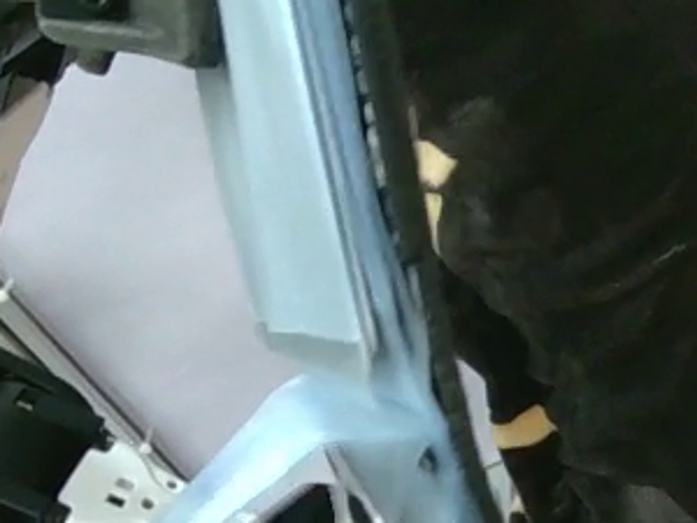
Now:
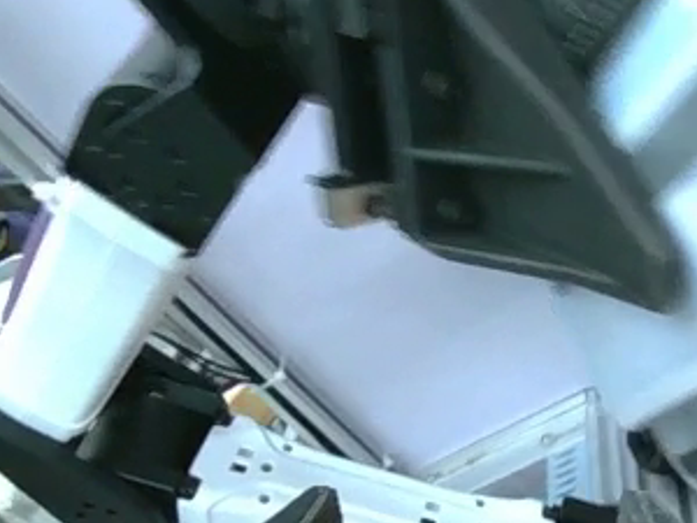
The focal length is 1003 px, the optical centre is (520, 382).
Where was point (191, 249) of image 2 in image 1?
moved
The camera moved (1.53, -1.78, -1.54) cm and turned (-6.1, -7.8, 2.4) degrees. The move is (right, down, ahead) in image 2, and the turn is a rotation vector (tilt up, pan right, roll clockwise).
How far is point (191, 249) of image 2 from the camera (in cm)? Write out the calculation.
Match in image 1: it moved, so can't triangulate
Depth by eye ≈ 38.0 cm
